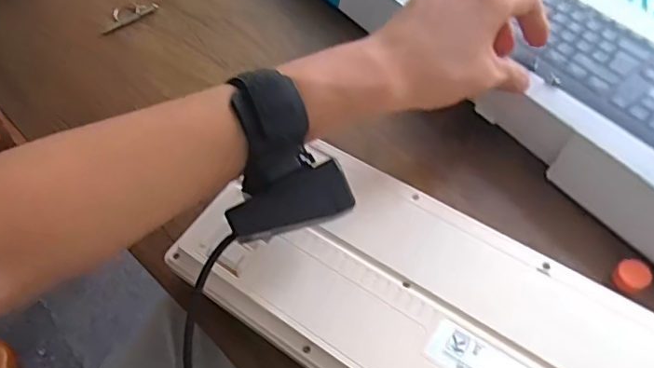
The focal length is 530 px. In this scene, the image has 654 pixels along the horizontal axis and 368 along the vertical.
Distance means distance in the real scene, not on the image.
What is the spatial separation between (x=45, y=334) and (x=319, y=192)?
1019 mm

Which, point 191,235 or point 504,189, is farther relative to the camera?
point 504,189

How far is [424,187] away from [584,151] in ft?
0.338

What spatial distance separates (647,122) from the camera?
0.376m

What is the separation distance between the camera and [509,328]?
320 mm

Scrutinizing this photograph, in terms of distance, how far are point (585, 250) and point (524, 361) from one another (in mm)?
107

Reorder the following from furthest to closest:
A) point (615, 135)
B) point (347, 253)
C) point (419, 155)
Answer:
point (419, 155) > point (615, 135) > point (347, 253)

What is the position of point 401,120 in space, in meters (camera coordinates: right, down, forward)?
(0.056, -0.049, 0.432)

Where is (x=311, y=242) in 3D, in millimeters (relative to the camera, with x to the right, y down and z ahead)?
(-11, 37, 339)

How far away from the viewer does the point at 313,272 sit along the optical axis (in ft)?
1.079

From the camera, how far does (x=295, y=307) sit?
315 millimetres

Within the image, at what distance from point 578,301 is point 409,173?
0.138 m

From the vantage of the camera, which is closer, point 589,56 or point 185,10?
point 589,56

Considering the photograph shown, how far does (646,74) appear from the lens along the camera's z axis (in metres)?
0.397

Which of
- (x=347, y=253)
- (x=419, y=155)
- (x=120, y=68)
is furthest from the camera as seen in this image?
(x=120, y=68)

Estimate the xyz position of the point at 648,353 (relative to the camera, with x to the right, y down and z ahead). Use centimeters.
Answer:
(17.1, 9.2, 31.2)

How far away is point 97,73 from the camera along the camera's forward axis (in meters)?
0.479

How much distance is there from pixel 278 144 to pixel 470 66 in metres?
0.132

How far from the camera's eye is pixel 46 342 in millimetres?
1060

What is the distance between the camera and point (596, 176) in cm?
37.4

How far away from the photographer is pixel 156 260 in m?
0.360

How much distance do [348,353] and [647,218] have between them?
0.207 m

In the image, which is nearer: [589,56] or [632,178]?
[632,178]
